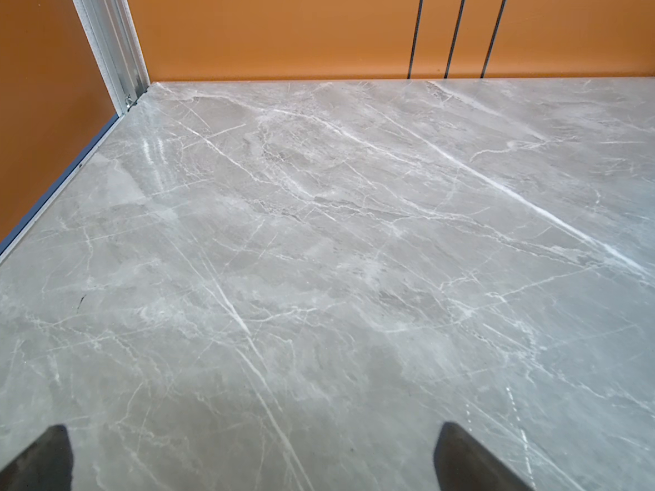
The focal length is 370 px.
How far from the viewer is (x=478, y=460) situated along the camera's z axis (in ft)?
0.290

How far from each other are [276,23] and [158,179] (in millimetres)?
224

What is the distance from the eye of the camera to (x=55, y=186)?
35.0 cm

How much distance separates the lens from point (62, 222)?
254 mm

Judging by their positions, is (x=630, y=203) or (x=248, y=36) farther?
(x=248, y=36)

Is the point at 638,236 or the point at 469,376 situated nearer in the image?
the point at 469,376

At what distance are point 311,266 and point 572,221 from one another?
16.2 cm

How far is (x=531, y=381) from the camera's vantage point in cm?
19.4

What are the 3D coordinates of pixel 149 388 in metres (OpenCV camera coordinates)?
(-0.091, 0.068, 0.178)

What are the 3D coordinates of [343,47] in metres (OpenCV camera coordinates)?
(0.015, -0.204, 0.414)

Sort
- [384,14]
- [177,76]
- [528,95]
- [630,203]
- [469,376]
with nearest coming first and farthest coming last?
[469,376] → [630,203] → [528,95] → [384,14] → [177,76]

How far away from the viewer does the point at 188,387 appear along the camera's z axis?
179mm

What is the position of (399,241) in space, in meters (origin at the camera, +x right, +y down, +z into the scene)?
(0.042, -0.003, 0.248)

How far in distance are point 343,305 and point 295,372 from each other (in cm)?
4.6

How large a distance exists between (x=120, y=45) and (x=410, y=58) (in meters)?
0.330

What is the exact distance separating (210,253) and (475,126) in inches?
9.40

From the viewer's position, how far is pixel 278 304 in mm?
213

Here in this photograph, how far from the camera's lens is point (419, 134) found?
32.6 centimetres

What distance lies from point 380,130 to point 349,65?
0.453 feet

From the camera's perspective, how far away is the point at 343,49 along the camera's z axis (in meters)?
0.417

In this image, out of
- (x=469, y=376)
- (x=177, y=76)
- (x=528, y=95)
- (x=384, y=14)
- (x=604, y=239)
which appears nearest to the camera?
(x=469, y=376)

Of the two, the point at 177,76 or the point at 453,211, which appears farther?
the point at 177,76

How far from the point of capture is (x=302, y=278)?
0.743 ft
